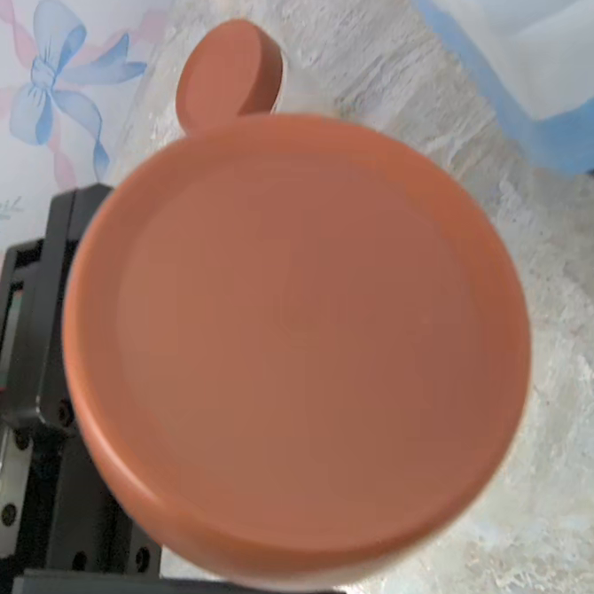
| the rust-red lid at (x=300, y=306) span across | 74mm |
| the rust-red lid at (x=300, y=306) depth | 96mm |
